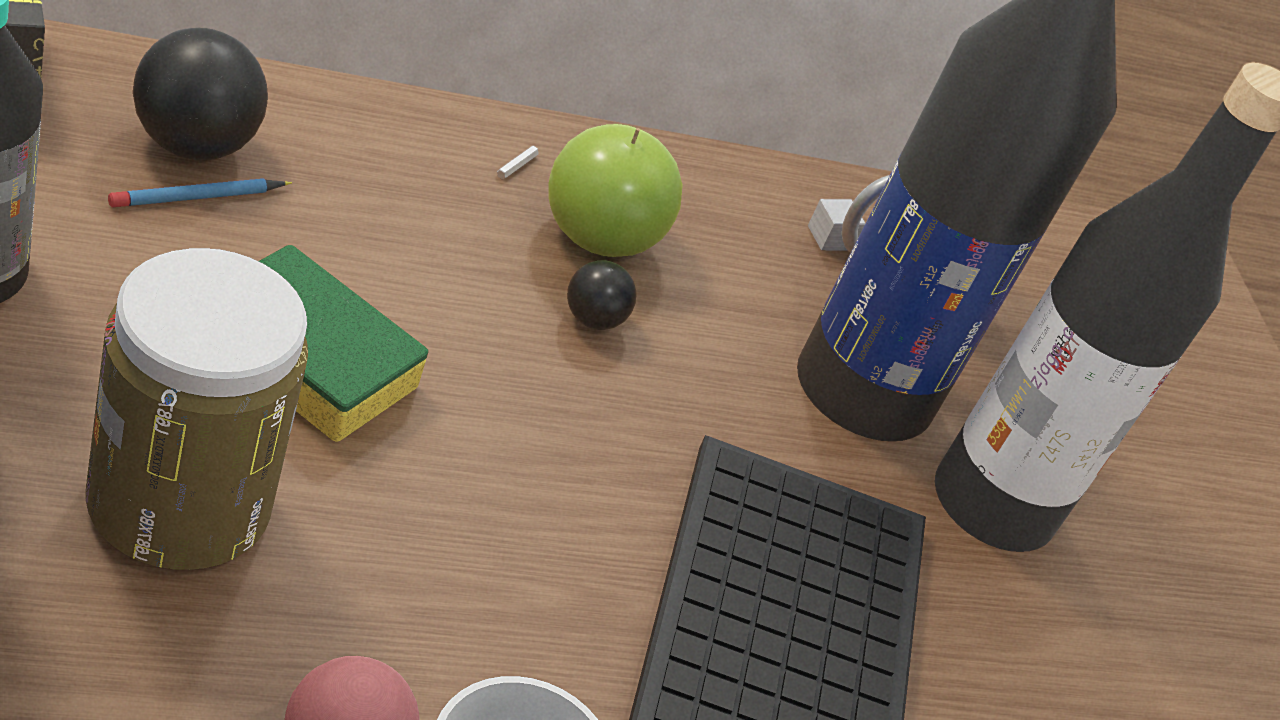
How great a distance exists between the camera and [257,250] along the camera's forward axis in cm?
96.9

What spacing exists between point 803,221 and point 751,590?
340 millimetres

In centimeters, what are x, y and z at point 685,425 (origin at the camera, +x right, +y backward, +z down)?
(2.5, -97.1, 3.7)

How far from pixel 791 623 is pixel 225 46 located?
1.458 ft

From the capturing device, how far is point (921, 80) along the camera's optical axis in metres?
1.597

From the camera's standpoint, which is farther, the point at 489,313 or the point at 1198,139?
the point at 489,313

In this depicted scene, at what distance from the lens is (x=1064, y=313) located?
0.885 m

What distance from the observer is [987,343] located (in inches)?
43.55

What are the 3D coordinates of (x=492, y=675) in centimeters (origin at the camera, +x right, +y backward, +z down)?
(-6.9, -81.3, 14.7)

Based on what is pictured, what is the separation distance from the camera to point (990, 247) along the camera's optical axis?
0.910m

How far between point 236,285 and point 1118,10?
8.940ft

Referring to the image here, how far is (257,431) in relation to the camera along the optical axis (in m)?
0.748

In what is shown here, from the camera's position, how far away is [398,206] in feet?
3.384

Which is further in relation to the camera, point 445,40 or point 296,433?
point 445,40

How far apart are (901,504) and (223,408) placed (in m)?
0.411

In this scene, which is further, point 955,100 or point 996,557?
point 996,557

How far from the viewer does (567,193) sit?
1.014 metres

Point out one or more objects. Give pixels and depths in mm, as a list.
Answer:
- jar (194, 407): 725 mm
